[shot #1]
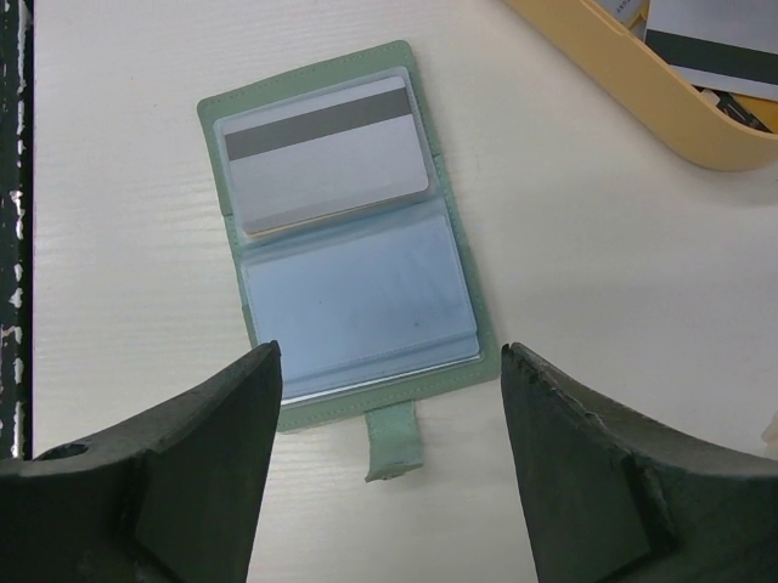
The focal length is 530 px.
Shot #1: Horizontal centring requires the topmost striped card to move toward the left.
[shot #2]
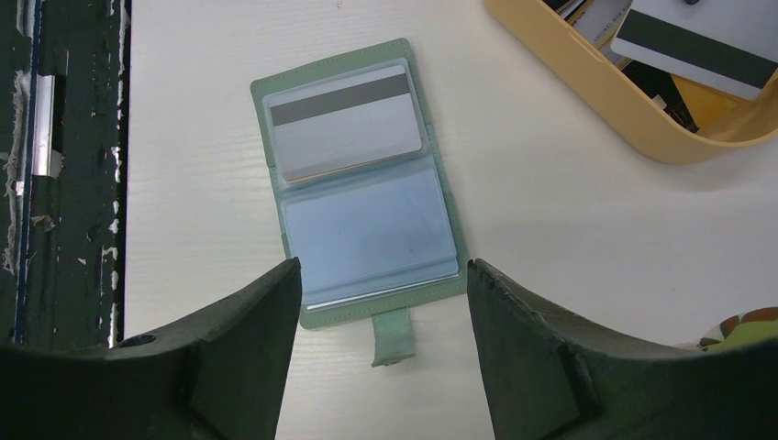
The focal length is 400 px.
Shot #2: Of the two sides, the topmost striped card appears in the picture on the right.
